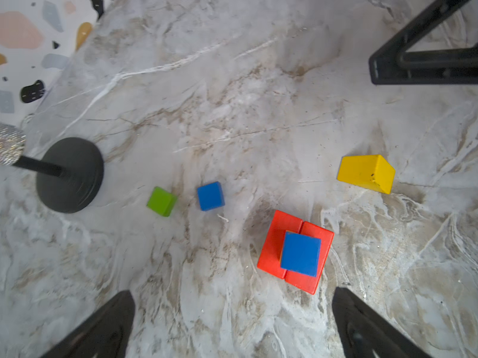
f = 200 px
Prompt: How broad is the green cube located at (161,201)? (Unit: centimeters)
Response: ~3.3 cm

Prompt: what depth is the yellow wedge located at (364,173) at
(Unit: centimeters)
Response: ~22.2 cm

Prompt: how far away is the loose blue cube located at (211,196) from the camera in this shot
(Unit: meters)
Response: ~0.260 m

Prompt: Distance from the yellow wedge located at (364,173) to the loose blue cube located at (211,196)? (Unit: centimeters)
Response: ~17.9 cm

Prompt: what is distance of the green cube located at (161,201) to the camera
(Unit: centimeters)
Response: ~27.3 cm

